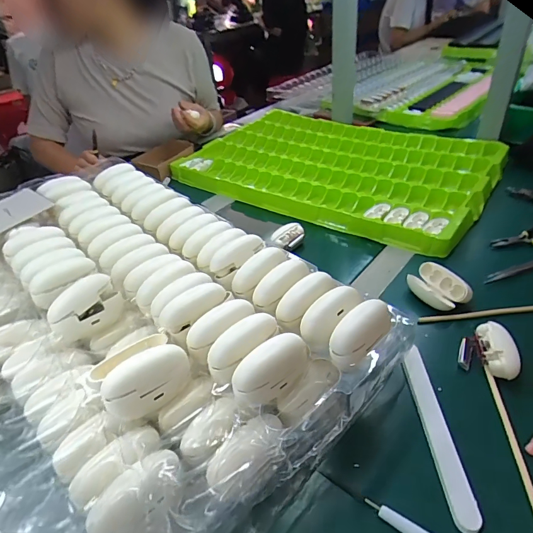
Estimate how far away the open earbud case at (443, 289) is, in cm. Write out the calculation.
Opposite edges: (418, 268), (468, 302)
Actual size: about 7.4 cm
Apparent size = sqrt((468 - 418)^2 + (302 - 268)^2) = 60 px
Focal length: about 380 px
Distance from the camera = focal length * actual size / apparent size = 380 * 7.4 / 60 = 46.9 cm
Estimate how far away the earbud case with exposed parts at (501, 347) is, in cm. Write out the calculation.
Opposite edges: (488, 321), (510, 380)
Actual size: about 6.5 cm
Apparent size = sqrt((510 - 488)^2 + (380 - 321)^2) = 63 px
Distance from the camera = focal length * actual size / apparent size = 380 * 6.5 / 63 = 39.2 cm
